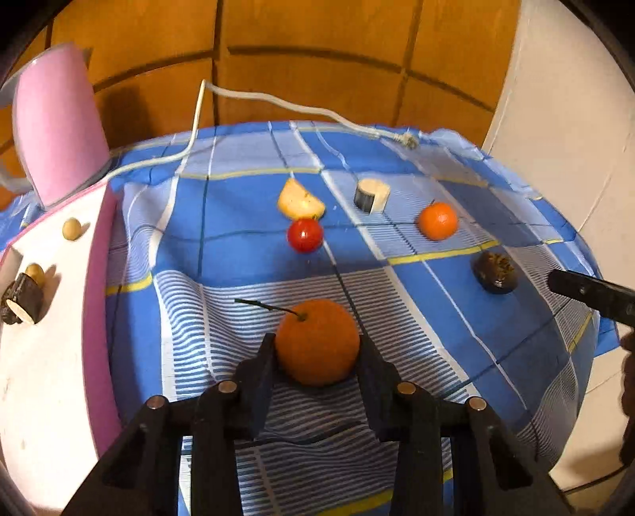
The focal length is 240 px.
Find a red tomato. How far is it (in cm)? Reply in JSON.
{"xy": [305, 235], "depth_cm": 16.6}
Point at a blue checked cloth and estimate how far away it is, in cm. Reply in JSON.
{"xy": [199, 230], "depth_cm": 17.8}
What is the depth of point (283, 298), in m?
0.148
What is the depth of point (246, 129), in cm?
34.4
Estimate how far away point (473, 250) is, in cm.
21.1
